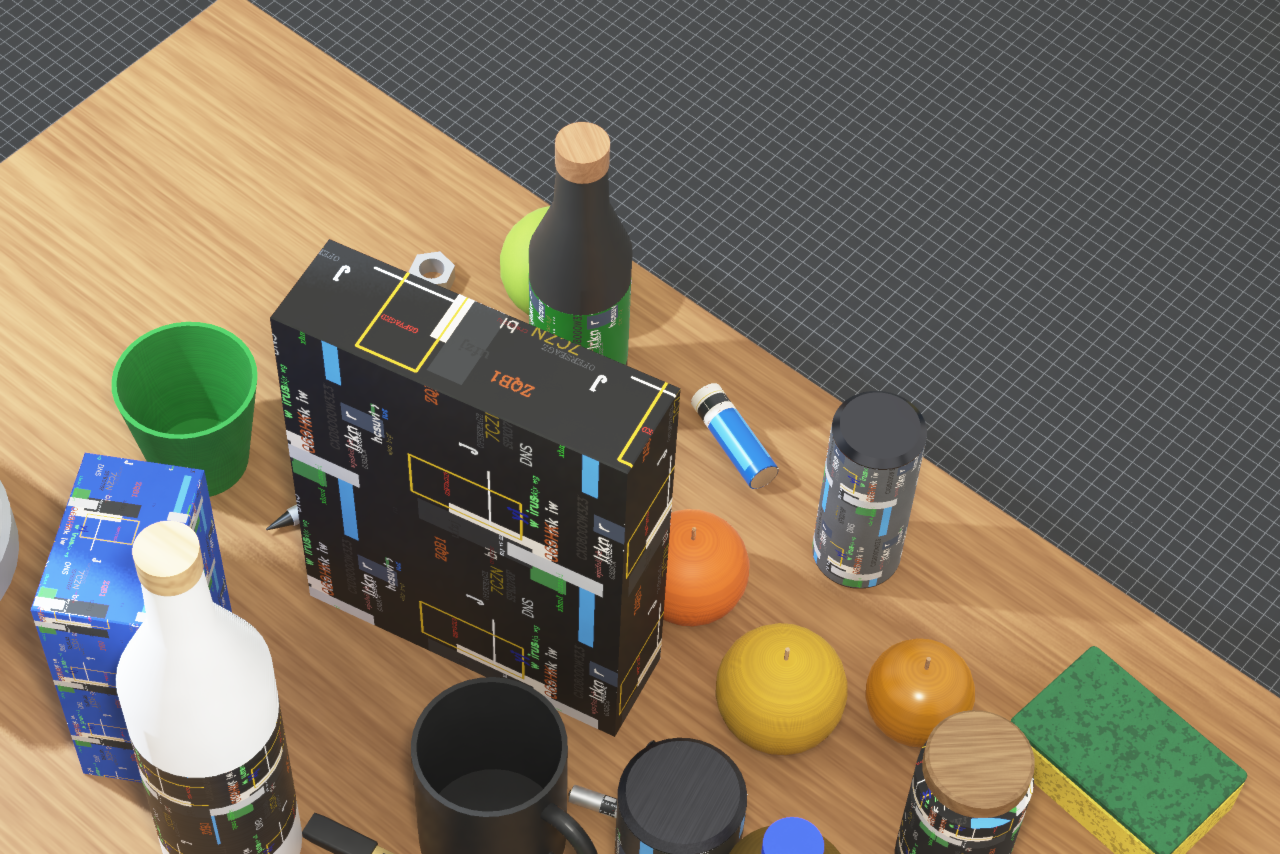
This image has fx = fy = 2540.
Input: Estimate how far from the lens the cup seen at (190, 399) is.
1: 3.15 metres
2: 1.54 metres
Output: 2
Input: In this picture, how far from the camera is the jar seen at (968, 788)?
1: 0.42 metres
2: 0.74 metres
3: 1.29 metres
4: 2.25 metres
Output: 3
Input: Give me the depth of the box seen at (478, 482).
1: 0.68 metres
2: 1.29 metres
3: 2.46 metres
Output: 2
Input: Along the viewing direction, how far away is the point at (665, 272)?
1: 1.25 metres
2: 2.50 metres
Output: 2
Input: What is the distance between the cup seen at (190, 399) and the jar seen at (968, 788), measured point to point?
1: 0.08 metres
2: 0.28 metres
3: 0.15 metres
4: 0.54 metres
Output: 4
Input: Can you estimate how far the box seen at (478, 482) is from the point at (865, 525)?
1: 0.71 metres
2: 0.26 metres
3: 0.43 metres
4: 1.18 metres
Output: 2
